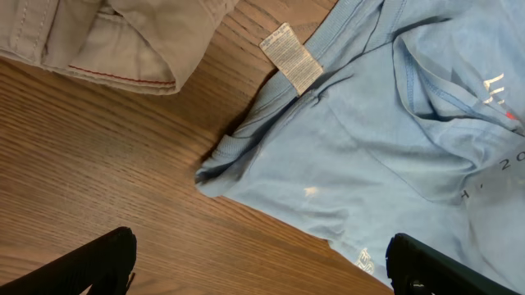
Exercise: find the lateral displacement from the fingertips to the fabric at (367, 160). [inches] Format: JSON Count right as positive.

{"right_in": 3.8}

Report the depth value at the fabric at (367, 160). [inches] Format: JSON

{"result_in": 9.8}

